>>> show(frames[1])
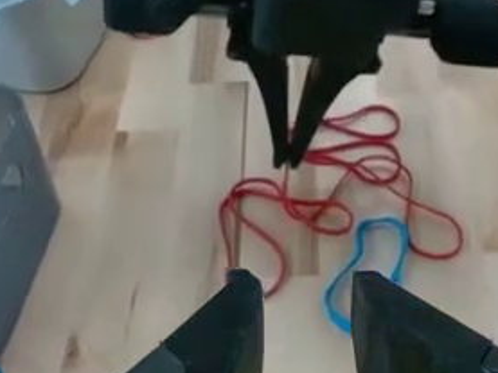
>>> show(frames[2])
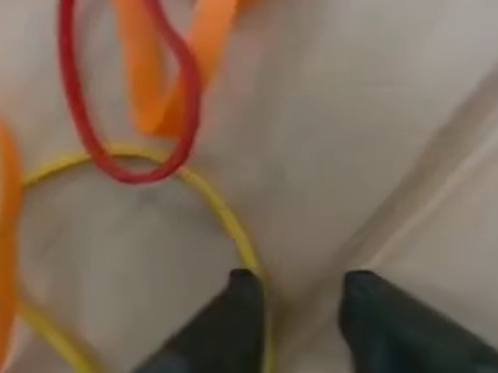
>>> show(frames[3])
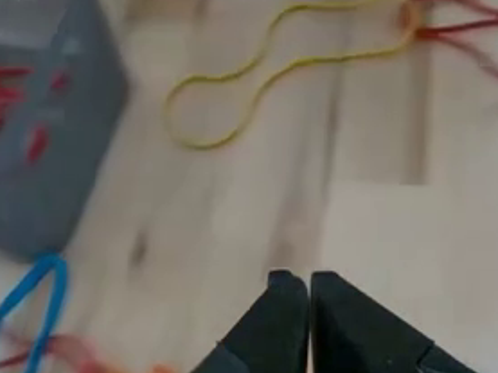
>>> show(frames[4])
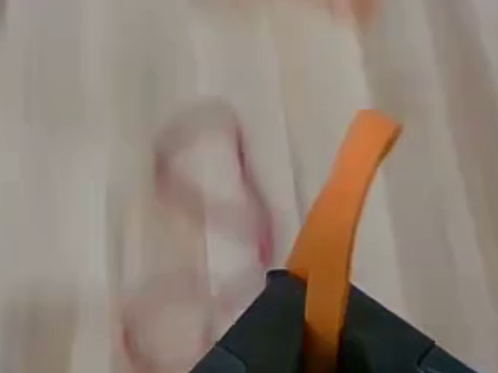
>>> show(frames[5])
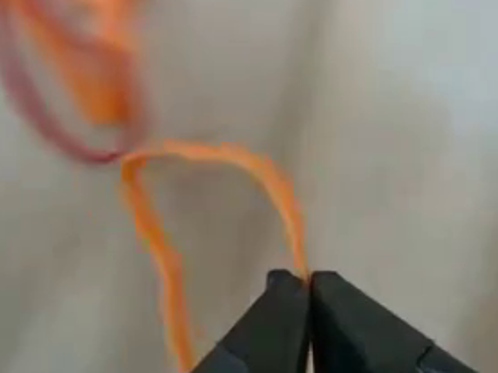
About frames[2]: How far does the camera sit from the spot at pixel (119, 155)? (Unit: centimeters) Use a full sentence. The spot at pixel (119, 155) is at a depth of 10.8 cm.
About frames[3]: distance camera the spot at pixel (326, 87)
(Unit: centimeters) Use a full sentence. The camera's distance to the spot at pixel (326, 87) comes out to 29.4 cm.
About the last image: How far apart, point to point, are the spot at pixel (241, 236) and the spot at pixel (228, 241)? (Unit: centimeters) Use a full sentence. The segment joining the spot at pixel (241, 236) and the spot at pixel (228, 241) has a length of 0.3 cm.
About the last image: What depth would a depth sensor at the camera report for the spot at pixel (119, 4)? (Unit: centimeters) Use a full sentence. The picture puts the spot at pixel (119, 4) at a depth of 14.1 cm.
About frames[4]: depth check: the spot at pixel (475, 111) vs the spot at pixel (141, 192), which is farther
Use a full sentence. In terms of distance to the camera, between the spot at pixel (475, 111) and the spot at pixel (141, 192) the larger belongs to the spot at pixel (475, 111).
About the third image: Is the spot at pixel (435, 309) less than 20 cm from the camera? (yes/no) no
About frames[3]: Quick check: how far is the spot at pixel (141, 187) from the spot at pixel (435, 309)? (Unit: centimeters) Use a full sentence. The vector from the spot at pixel (141, 187) to the spot at pixel (435, 309) has a length of 14.9 cm.
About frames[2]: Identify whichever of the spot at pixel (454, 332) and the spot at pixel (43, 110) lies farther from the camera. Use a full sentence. Between the spot at pixel (454, 332) and the spot at pixel (43, 110), the object deeper in the scene is the spot at pixel (43, 110).
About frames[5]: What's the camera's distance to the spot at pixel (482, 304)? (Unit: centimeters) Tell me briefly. The depth of the spot at pixel (482, 304) is 14.0 cm.
